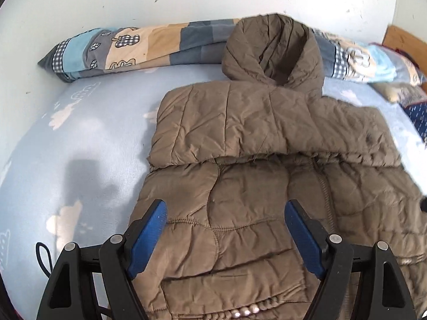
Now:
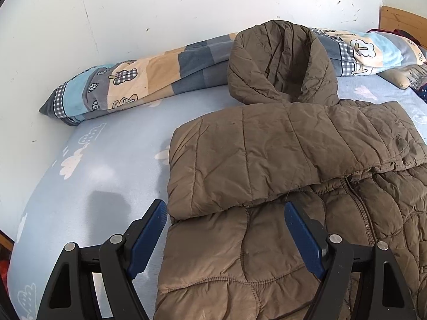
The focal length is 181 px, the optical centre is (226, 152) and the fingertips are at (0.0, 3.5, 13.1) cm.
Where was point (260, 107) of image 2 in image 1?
[247, 84]
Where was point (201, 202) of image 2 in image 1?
[180, 152]
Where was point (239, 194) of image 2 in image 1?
[214, 149]
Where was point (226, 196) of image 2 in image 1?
[203, 149]
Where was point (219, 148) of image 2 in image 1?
[204, 111]
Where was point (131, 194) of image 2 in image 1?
[117, 145]
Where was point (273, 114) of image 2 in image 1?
[256, 92]
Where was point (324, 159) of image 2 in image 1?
[293, 134]
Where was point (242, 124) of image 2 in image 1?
[228, 95]
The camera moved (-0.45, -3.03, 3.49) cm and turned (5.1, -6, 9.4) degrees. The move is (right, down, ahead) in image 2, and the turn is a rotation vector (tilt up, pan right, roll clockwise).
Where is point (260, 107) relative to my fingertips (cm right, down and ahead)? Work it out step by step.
Match in image 1: (247, 84)
Lens distortion: too large to triangulate
Depth ≈ 28.8 cm
Right of the camera ≈ 5.6 cm
Down from the camera ≈ -7.5 cm
From the fingertips = (right, down, depth) - fingertips = (5.6, -7.5, 28.8) - (0.0, 3.5, 13.1) = (5.6, -11.0, 15.7) cm
If I closed now, would that point be between the fingertips? no
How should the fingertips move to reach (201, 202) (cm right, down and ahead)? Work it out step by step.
Match in image 1: (180, 152)
Lens distortion: too large to triangulate
Depth ≈ 20.6 cm
Right of the camera ≈ -3.1 cm
Down from the camera ≈ 5.9 cm
From the fingertips = (right, down, depth) - fingertips = (-3.1, 5.9, 20.6) - (0.0, 3.5, 13.1) = (-3.1, 2.4, 7.5) cm
If I closed now, would that point be between the fingertips? no
